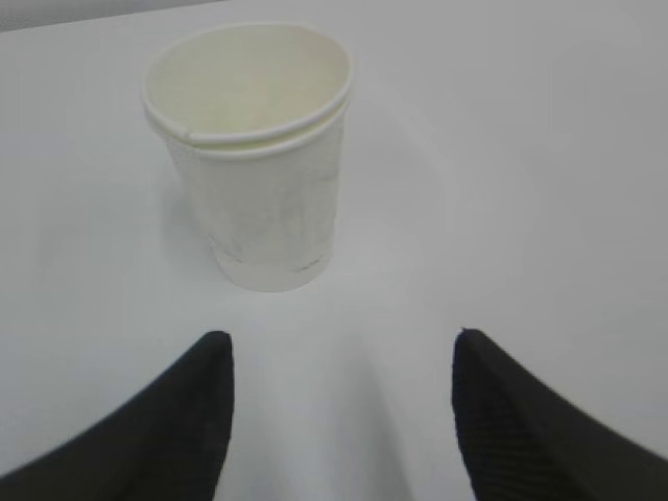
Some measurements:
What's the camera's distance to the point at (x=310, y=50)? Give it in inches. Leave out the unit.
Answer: 8.0
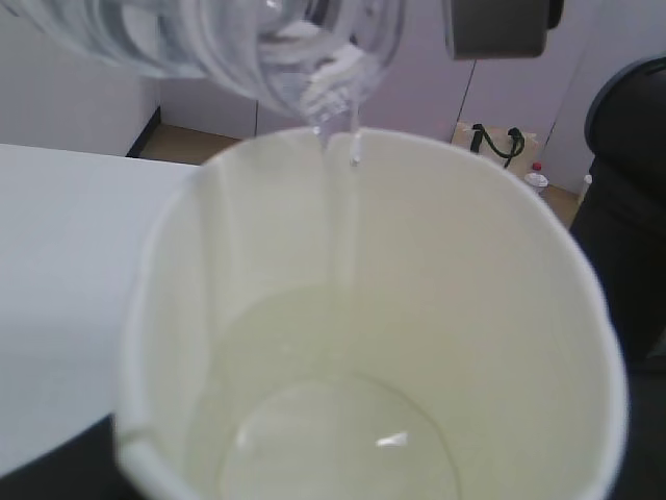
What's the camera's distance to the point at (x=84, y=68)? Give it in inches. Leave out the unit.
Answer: 52.3
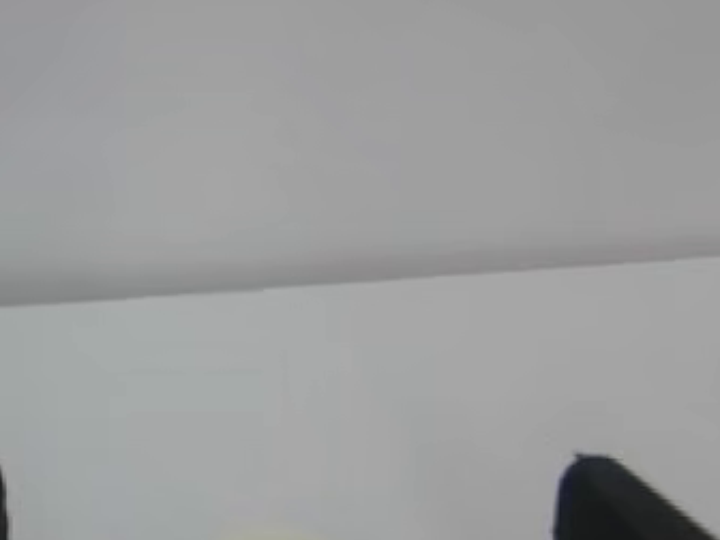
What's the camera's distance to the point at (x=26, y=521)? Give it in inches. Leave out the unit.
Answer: 20.2
